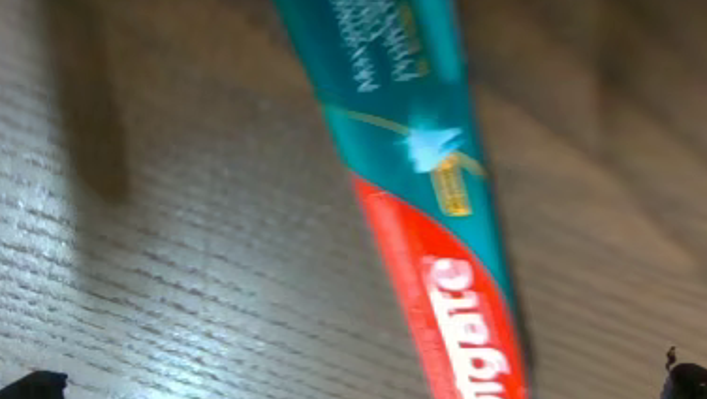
Which is the closer of the two, the spot at pixel [211, 330] or the spot at pixel [397, 15]?
1. the spot at pixel [211, 330] 2. the spot at pixel [397, 15]
2
Determine the distance from the spot at pixel [320, 98] to the spot at pixel [40, 74].
1. 2.9 in 2. 2.0 in
2
Tell me the distance between the spot at pixel [397, 15] and the spot at pixel [211, 330].
1. 5.9 in 2. 3.0 in
2
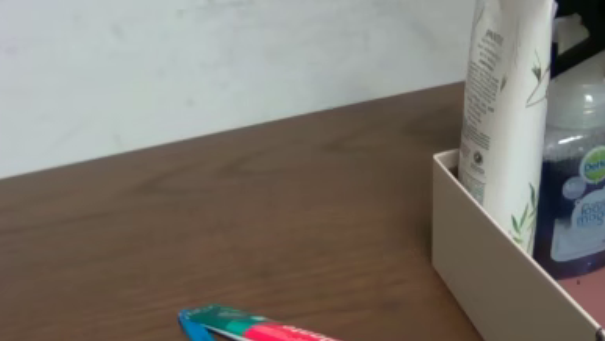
Which is the closer of the two, the spot at pixel [138, 165] or the spot at pixel [75, 251]?
1. the spot at pixel [75, 251] 2. the spot at pixel [138, 165]
1
Determine the distance from the spot at pixel [61, 182] to the spot at pixel [138, 165].
1. 3.2 in 2. 6.8 in
1
Tell me the distance between the spot at pixel [127, 287] and the spot at pixel [305, 179].
1. 7.6 in 2. 2.5 in 3. 5.2 in 4. 3.6 in
1
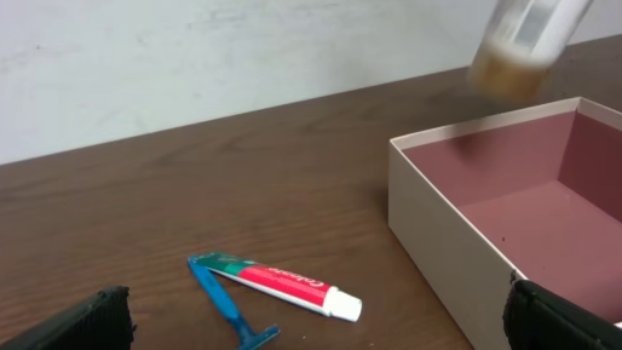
Which is the closer of the two, the spot at pixel [179, 162] or the spot at pixel [3, 267]?
1. the spot at pixel [179, 162] 2. the spot at pixel [3, 267]
2
Determine the distance from the spot at pixel [3, 267] to the spot at pixel [179, 162].
1. 8.2 in 2. 16.6 in 3. 67.4 in 4. 33.4 in
1
Tell me the distance between the spot at pixel [351, 7] and the spot at pixel [528, 346].
1. 41.9 in 2. 22.4 in 3. 146.7 in 4. 78.4 in
2
